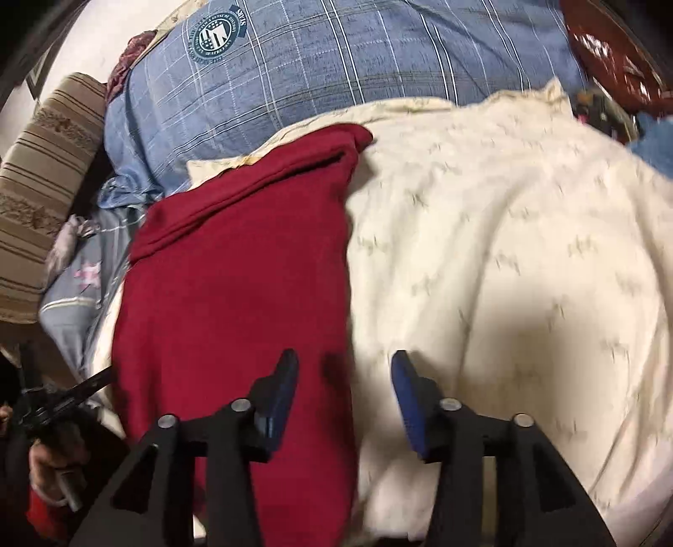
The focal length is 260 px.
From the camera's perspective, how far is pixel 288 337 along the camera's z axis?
15.6 cm

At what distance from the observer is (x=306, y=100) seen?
1.260ft

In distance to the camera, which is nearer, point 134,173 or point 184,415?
point 184,415

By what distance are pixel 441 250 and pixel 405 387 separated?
0.099 m

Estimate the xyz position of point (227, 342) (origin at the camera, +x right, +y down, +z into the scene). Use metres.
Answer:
(-0.079, 0.040, 0.168)

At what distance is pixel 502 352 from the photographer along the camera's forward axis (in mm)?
114

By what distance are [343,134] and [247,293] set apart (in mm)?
190

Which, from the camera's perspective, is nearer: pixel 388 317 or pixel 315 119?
pixel 388 317

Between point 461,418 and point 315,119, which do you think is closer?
point 461,418

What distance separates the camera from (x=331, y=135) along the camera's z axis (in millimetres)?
246

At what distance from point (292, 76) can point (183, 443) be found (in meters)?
0.530

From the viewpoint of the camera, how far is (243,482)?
46mm

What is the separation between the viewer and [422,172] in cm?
22.3

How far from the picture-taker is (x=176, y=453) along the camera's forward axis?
53mm

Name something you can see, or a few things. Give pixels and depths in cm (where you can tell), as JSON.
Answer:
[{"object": "blue plaid cover", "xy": [336, 71], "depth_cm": 34.0}, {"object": "cream pillow", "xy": [504, 261]}, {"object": "red garment", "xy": [236, 269], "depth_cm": 20.4}, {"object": "round crest", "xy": [216, 35]}]

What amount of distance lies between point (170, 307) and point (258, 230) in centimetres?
11.7

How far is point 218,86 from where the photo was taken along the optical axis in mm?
380

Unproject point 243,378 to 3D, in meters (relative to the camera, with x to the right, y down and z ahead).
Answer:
(-0.061, 0.059, 0.150)
